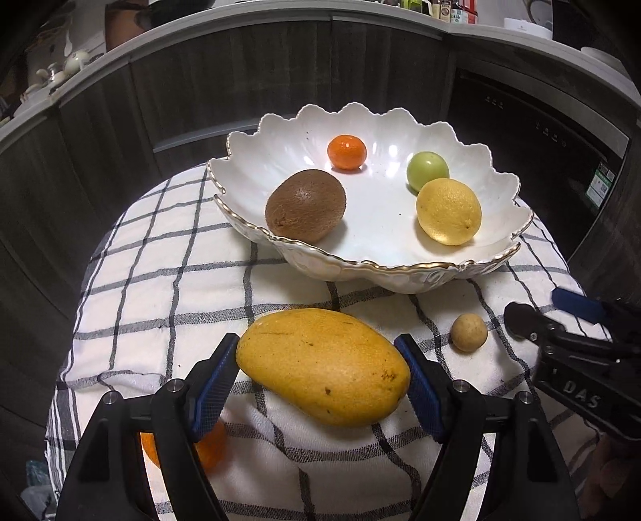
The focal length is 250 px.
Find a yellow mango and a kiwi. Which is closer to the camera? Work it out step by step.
Yellow mango: pixel (321, 367), depth: about 8.3 cm
Kiwi: pixel (305, 206), depth: about 15.9 cm
Compare the depths: 8.3 < 15.9
Closer to the camera: yellow mango
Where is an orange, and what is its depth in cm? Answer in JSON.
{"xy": [212, 449], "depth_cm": 9.2}
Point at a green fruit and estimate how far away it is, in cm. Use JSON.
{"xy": [428, 170], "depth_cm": 21.6}
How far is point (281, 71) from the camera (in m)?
0.523
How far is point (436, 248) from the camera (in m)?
0.190
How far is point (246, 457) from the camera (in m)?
0.103
